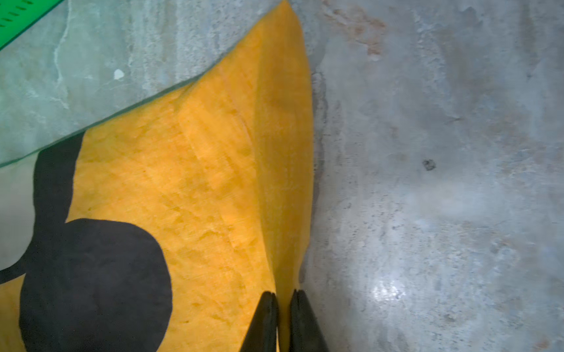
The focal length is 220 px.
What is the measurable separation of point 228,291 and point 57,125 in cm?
18.4

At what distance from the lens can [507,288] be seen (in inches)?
5.53

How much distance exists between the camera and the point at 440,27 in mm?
135

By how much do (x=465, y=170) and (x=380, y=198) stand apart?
51 millimetres

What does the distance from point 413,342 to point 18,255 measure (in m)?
0.315

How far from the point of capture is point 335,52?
143 mm

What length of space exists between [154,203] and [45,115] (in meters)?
0.121

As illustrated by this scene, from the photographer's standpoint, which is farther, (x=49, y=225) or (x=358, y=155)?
(x=49, y=225)

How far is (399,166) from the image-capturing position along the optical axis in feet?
0.466

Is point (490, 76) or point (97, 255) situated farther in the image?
point (97, 255)

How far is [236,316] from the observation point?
0.160 meters

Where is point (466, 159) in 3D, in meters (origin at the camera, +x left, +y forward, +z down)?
(-0.111, 0.137, -0.009)

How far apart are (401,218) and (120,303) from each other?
0.717 ft

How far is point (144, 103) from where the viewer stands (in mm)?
160

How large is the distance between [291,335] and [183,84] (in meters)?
0.155

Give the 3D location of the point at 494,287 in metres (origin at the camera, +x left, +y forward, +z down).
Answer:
(-0.133, 0.141, 0.065)

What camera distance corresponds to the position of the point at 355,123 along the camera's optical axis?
14.4 cm

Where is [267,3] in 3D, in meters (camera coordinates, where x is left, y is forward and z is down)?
(0.010, 0.146, -0.105)

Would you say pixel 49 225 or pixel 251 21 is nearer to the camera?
pixel 251 21

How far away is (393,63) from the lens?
0.139 meters

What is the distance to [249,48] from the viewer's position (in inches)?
5.68
